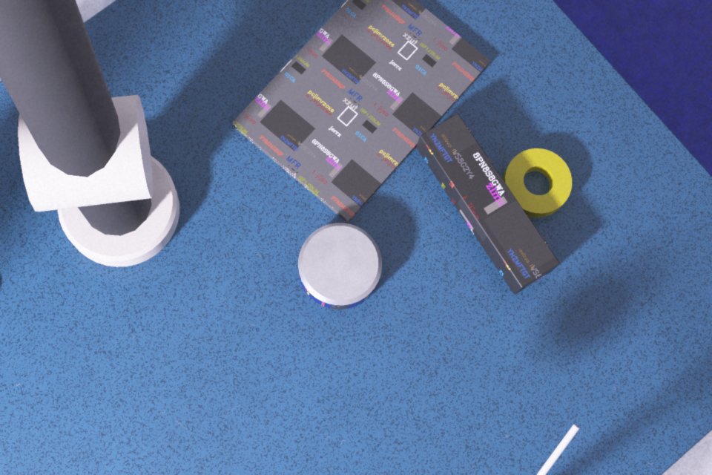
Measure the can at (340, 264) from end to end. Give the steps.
Actual span: about 8.8 cm
Opposite edges: (340, 223), (340, 309)
Apparent span = 309 - 223 = 86 px
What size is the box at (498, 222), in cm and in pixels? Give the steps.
Actual span: about 18.9 cm
Opposite edges: (435, 127), (537, 280)
Apparent span = sqrt((537 - 435)^2 + (280 - 127)^2) = 184 px
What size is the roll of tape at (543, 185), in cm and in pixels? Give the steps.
Actual span: about 6.9 cm
Opposite edges: (521, 152), (558, 207)
Apparent span = sqrt((558 - 521)^2 + (207 - 152)^2) = 66 px
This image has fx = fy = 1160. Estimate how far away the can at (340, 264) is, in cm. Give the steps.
Depth = focal length * actual span / apparent span = 1160 * 8.8 / 86 = 118.7 cm
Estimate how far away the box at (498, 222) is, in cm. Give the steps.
Depth = focal length * actual span / apparent span = 1160 * 18.9 / 184 = 119.2 cm
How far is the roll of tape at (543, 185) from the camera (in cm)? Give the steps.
Depth = focal length * actual span / apparent span = 1160 * 6.9 / 66 = 121.3 cm
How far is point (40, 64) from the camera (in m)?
0.790
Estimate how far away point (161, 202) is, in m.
1.171
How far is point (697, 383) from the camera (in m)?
1.190
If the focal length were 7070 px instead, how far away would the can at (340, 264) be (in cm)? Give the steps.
Depth = focal length * actual span / apparent span = 7070 * 8.8 / 86 = 723.4 cm
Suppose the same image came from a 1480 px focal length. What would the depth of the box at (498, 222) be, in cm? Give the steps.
Depth = focal length * actual span / apparent span = 1480 * 18.9 / 184 = 152.0 cm
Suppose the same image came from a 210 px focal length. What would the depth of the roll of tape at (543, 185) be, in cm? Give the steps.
Depth = focal length * actual span / apparent span = 210 * 6.9 / 66 = 22.0 cm
